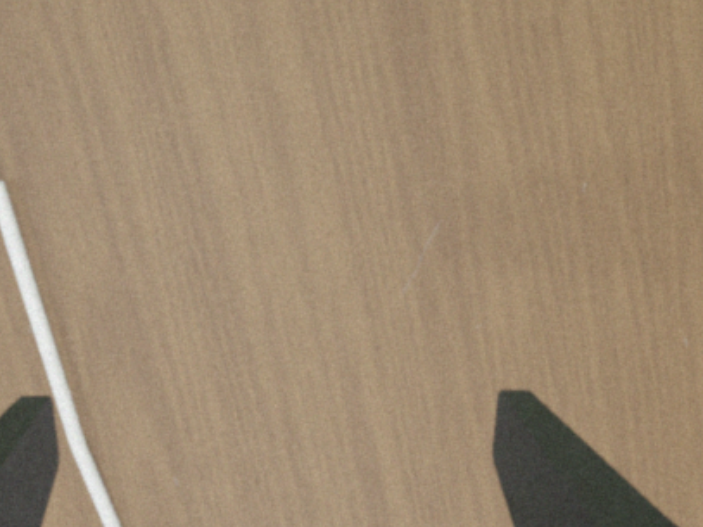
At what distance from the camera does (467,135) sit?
208mm

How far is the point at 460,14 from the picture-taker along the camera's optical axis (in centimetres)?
19.8

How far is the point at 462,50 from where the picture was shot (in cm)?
20.1

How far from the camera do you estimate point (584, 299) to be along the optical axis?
0.230 meters

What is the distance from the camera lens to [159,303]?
0.202 metres

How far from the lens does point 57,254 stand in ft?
0.632

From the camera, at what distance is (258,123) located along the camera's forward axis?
19.4cm

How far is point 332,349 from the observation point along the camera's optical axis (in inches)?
8.54

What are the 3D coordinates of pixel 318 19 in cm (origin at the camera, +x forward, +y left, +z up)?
(19.0, 0.8, 5.9)

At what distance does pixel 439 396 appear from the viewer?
0.228 m
